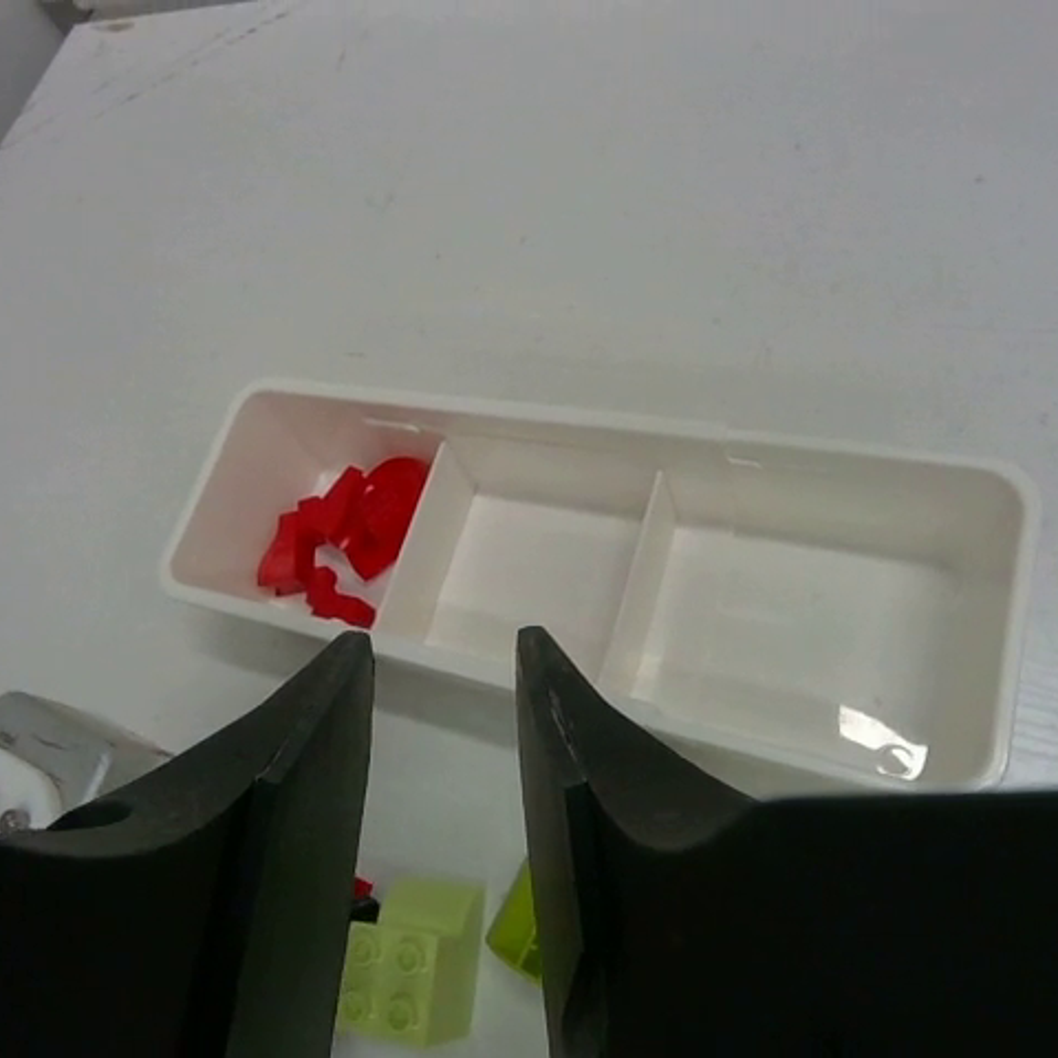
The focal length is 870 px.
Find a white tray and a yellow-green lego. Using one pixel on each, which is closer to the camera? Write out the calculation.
White tray: pixel (781, 600), depth ≈ 30.5 cm
Yellow-green lego: pixel (413, 959), depth ≈ 27.1 cm
Compare the depths: 27.1 < 30.5
Closer: yellow-green lego
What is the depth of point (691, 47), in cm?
43.1
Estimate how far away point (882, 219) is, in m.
0.35
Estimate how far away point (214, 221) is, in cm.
51.4
